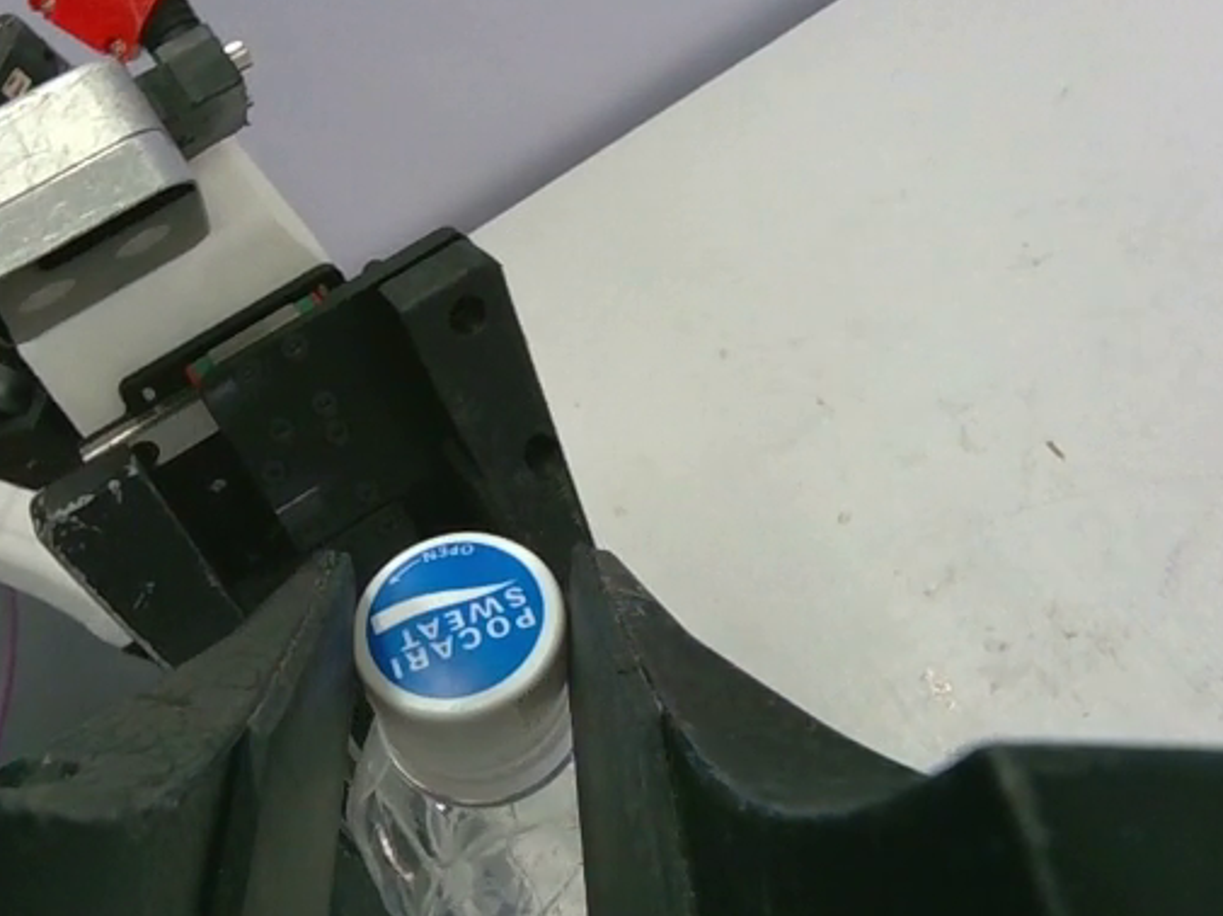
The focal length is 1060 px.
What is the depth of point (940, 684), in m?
0.501
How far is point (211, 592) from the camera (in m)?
0.196
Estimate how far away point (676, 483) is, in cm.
62.0
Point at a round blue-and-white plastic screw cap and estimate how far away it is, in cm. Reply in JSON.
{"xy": [461, 609], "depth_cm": 13.6}
